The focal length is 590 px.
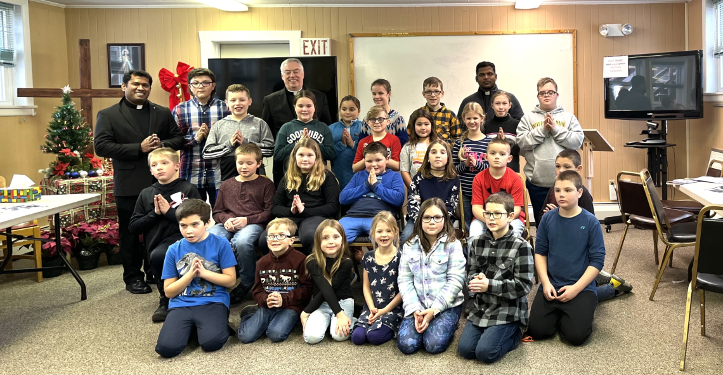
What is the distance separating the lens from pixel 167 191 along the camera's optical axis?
3.55 metres

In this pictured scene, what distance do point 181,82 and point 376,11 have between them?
2.15 meters

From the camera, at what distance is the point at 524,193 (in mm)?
3537

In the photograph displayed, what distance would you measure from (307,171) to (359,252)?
1.98 ft

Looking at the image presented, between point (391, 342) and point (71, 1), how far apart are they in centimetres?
498

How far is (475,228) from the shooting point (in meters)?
3.44

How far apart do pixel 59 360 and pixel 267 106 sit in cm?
244

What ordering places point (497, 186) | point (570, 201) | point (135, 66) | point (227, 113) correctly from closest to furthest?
point (570, 201)
point (497, 186)
point (227, 113)
point (135, 66)

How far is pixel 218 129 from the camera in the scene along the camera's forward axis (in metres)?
4.06

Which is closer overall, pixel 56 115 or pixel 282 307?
pixel 282 307

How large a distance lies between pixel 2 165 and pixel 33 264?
3.81 ft

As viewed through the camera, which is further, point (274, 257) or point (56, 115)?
point (56, 115)

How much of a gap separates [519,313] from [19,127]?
492cm

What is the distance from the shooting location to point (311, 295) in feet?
10.4

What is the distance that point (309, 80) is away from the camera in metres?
5.80

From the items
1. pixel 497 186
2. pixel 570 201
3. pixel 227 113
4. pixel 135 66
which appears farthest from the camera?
pixel 135 66

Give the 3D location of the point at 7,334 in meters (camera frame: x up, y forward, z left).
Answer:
(-0.79, 3.17, 1.91)

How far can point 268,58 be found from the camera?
5.76 m

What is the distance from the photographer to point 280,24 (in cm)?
615

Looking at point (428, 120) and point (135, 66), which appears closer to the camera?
point (428, 120)

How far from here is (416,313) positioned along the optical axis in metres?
2.83

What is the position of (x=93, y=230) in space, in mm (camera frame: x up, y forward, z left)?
(-336, 4645, 2118)

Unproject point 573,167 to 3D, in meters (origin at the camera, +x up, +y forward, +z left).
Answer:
(0.12, 3.37, -1.22)
